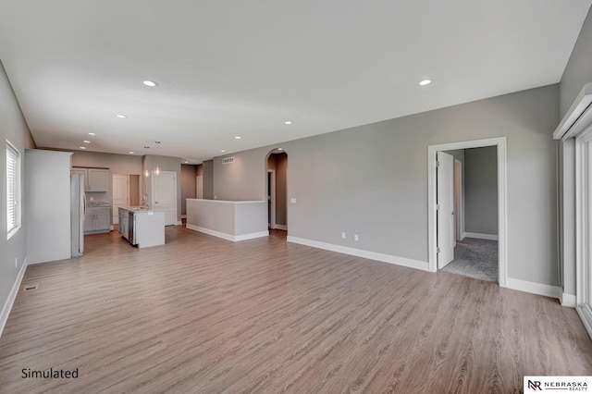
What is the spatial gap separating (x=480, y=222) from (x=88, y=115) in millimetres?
9242

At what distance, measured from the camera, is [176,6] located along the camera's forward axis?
1.81 metres

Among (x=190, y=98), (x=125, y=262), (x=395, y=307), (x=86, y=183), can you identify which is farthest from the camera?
(x=86, y=183)

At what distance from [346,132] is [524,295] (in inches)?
152

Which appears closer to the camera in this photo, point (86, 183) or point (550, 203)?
point (550, 203)

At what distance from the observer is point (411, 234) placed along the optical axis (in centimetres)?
449

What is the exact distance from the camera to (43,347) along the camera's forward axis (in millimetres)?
2234

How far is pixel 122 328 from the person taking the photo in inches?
99.1

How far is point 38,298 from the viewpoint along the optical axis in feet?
10.6

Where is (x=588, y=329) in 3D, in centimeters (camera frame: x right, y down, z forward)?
(275, 125, 241)

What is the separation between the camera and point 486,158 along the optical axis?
695cm

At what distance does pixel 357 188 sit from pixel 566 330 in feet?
11.2

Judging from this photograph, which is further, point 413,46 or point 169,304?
point 169,304

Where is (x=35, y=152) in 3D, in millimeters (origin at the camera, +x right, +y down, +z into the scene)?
(-4740, -817, 4668)

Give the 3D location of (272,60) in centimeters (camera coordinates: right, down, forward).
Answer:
(-24, -137, 257)

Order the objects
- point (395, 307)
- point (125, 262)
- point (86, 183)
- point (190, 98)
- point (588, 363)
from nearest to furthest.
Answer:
1. point (588, 363)
2. point (395, 307)
3. point (190, 98)
4. point (125, 262)
5. point (86, 183)

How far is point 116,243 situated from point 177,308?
16.2ft

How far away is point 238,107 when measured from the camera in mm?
3996

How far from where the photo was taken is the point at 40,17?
1.92m

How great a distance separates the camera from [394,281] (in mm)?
3805

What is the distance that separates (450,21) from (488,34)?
0.47m

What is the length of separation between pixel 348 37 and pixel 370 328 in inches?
106

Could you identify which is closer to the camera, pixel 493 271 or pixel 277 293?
pixel 277 293
